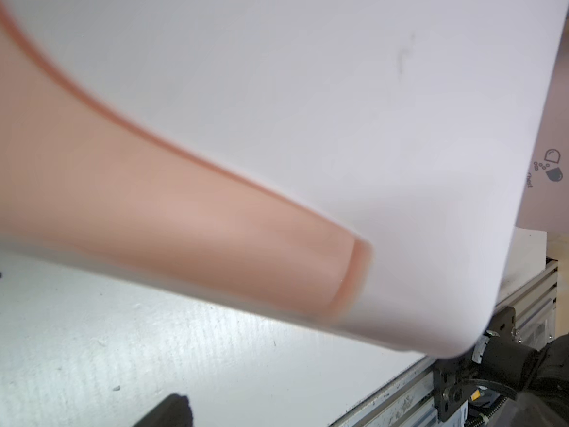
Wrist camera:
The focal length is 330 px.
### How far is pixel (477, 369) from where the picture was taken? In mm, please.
353 mm.

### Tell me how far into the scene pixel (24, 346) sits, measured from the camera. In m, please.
About 0.172 m from the camera.

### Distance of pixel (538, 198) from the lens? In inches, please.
Roughly 13.9 in.

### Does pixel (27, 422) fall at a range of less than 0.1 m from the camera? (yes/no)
No.

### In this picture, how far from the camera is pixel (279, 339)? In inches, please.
Approximately 9.3 in.

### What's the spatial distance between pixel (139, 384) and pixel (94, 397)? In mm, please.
Roughly 19 mm in a straight line.

